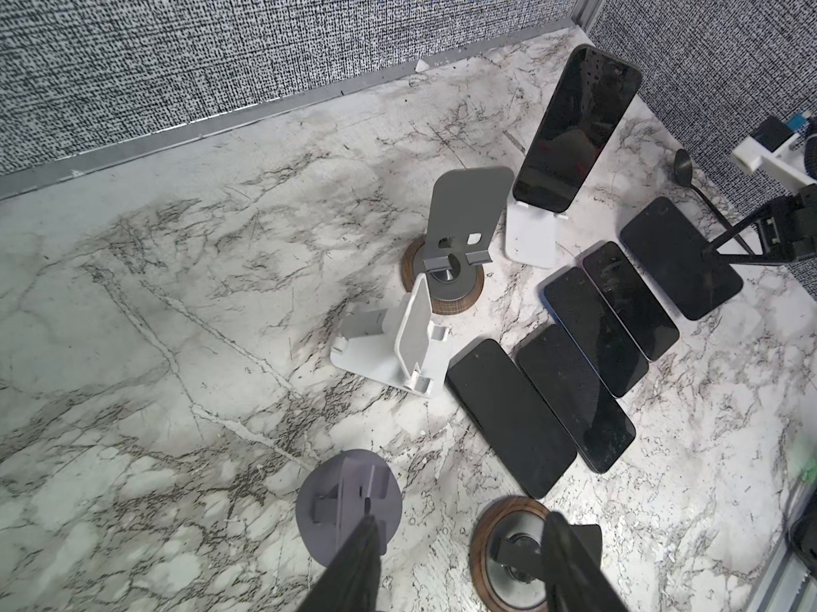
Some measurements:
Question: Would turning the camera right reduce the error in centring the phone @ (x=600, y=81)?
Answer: yes

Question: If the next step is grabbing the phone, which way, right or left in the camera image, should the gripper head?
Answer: right

